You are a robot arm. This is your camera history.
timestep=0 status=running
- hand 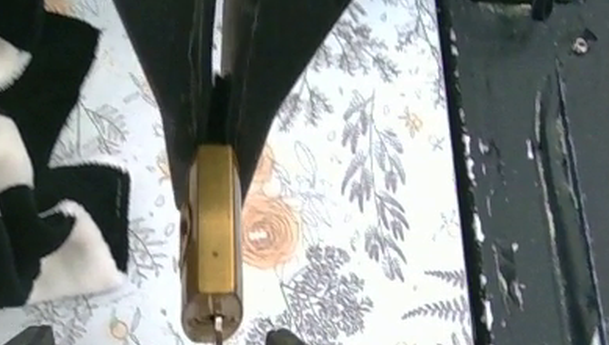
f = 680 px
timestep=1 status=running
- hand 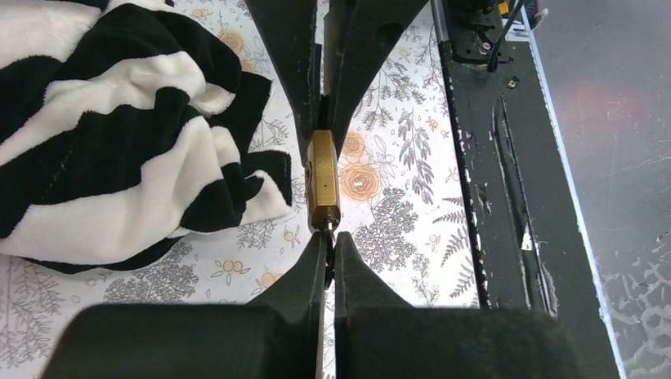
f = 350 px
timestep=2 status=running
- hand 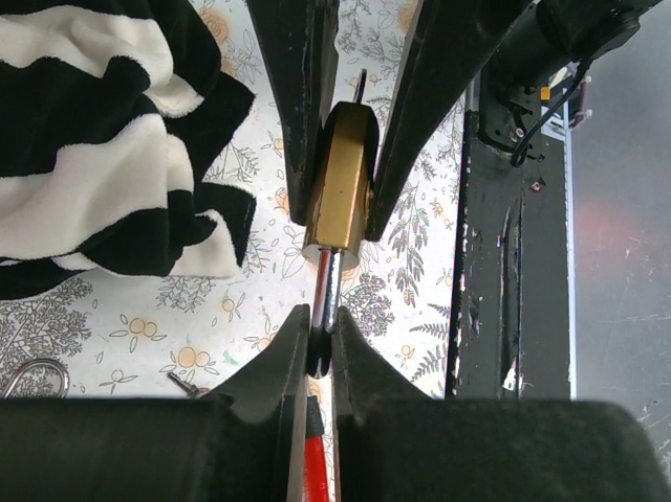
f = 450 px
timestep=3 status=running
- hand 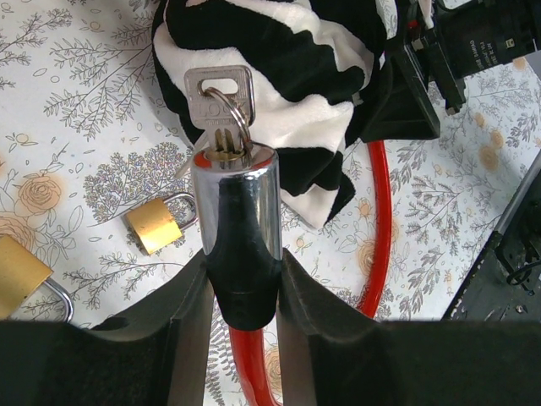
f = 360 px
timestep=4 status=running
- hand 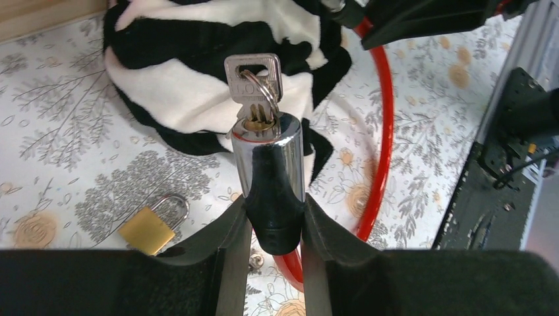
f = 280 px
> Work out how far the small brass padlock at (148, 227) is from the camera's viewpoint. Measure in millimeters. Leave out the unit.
243
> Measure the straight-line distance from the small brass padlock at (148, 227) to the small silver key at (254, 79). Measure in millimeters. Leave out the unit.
201
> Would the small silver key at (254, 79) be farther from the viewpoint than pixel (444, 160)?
No.
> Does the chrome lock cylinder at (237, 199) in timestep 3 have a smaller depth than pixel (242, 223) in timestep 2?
Yes.
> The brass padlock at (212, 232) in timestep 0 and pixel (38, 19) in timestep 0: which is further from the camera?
pixel (38, 19) in timestep 0
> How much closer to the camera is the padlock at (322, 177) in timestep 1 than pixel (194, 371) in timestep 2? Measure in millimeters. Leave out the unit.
158
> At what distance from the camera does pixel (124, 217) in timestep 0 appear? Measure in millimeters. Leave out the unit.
317
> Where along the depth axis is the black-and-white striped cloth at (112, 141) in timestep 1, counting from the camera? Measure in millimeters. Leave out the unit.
239
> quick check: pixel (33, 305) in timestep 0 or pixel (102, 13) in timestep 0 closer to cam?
pixel (33, 305) in timestep 0
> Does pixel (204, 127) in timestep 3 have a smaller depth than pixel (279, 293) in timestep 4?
Yes.
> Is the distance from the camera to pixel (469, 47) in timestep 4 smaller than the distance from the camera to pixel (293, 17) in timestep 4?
No.
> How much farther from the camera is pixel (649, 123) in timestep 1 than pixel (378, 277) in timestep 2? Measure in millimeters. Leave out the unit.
75
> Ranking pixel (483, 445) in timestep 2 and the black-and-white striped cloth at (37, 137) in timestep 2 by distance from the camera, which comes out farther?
black-and-white striped cloth at (37, 137) in timestep 2
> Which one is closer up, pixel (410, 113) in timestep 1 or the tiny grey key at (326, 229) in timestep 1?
tiny grey key at (326, 229) in timestep 1
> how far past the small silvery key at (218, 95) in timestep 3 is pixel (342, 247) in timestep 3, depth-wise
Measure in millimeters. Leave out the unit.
274
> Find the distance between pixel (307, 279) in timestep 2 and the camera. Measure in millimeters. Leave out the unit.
332
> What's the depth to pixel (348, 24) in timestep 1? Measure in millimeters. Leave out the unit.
96
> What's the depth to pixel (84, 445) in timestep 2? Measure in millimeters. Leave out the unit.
31
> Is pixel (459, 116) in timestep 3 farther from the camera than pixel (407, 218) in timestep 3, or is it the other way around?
pixel (459, 116) in timestep 3
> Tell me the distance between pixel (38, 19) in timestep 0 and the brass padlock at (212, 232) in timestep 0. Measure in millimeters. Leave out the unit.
255
